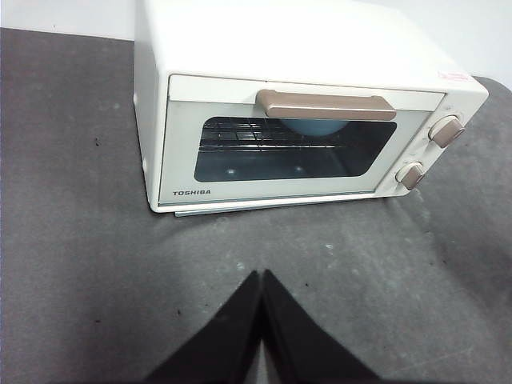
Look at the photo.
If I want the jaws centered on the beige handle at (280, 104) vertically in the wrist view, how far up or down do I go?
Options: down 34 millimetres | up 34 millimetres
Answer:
up 34 millimetres
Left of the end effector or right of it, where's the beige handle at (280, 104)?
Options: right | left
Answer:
right
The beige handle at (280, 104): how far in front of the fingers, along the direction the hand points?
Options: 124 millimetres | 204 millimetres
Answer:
204 millimetres
